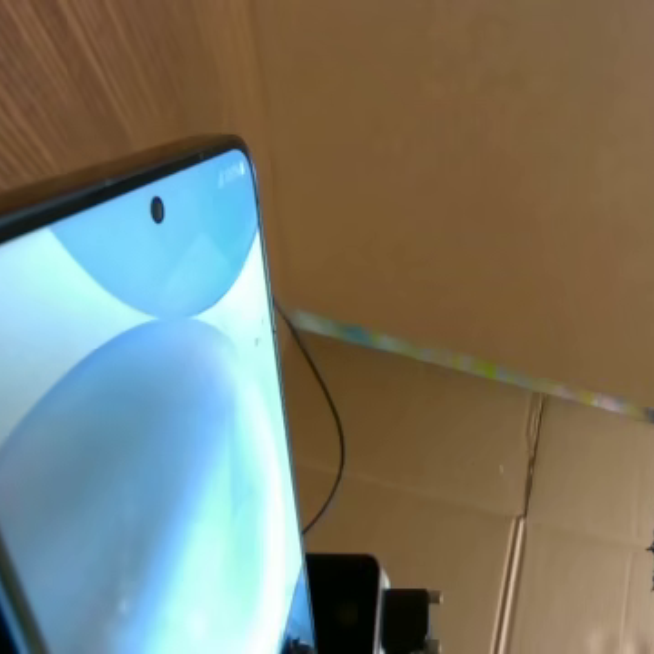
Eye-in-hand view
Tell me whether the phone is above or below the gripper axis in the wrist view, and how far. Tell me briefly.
You need 4.3 cm up.
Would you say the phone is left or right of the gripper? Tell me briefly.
Should be left.
